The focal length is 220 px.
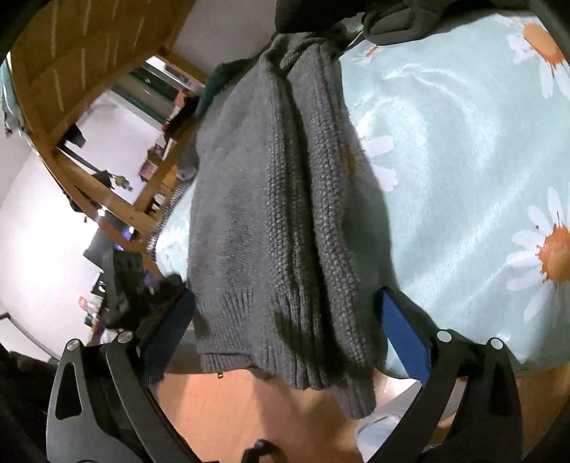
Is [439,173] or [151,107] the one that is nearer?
[439,173]

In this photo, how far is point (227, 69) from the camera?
993 mm

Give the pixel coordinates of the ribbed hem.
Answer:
(285,357)

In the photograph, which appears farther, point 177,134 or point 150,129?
point 150,129

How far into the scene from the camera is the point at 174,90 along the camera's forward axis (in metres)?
1.699

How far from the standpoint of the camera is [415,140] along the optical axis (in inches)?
4.50

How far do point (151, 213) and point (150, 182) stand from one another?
6.98 inches

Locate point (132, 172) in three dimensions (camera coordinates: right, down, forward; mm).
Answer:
(-1723, -735, 2090)

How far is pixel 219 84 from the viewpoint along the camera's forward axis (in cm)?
103.2

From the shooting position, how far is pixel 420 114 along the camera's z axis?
0.363 ft

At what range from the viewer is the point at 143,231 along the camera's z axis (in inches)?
40.36

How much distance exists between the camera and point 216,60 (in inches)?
46.45

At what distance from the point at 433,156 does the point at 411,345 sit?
0.107 meters

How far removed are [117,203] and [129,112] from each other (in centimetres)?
198.4

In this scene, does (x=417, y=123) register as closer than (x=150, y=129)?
Yes

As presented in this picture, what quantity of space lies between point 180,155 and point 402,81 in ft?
4.244

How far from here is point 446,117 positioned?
0.093 meters

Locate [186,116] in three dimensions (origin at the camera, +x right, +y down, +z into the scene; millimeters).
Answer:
(-669, -864, 1325)
